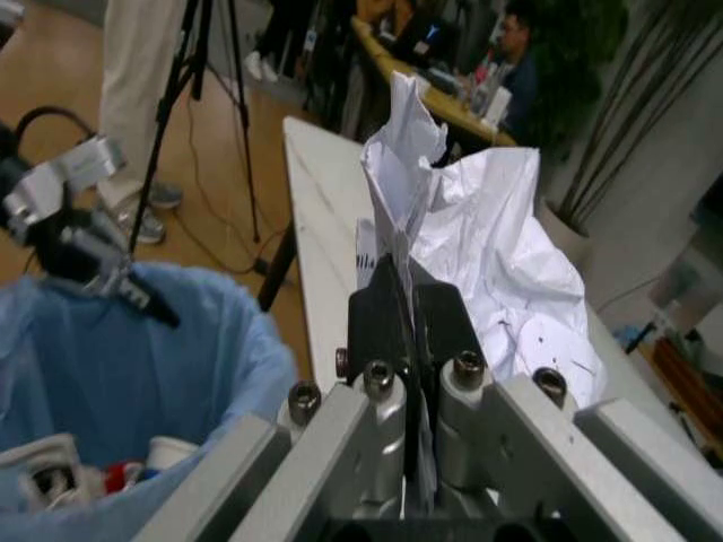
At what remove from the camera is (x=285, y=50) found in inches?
115.33

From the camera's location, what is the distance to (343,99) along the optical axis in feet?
8.020

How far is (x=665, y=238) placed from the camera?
7.122 feet

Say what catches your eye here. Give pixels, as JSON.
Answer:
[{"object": "paper", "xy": [475, 242]}, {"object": "bin", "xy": [124, 385]}]

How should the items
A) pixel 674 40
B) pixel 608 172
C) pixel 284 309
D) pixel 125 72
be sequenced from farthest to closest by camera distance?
1. pixel 608 172
2. pixel 674 40
3. pixel 284 309
4. pixel 125 72

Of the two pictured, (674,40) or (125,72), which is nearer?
(125,72)

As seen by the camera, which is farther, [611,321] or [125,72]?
[611,321]

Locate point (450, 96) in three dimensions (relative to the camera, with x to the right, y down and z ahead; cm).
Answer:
(47.5, -68.9, 191.0)

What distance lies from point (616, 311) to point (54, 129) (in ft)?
10.728

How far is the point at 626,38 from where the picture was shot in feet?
7.520

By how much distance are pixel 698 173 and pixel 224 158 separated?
2.708m

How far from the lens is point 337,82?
8.261ft

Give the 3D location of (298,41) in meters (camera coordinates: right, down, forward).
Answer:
(-0.486, -1.377, 2.892)

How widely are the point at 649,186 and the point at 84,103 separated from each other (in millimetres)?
3319

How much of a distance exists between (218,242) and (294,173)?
1.081 meters

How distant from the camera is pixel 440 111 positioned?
5.588 ft

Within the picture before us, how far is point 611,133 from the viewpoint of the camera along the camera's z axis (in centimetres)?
238.7

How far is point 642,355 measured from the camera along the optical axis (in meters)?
1.891
